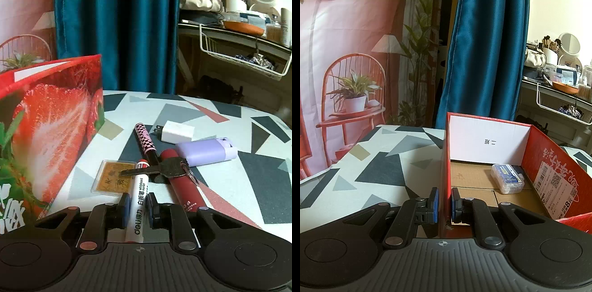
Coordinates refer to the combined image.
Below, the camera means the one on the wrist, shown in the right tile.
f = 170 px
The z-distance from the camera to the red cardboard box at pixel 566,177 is 9.4 inches.
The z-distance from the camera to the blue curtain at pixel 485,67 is 21.1 inches.
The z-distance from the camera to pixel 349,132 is 33.6 inches.
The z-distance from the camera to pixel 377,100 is 37.3 inches.
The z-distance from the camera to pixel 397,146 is 18.9 inches.
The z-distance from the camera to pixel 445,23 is 44.6 inches.
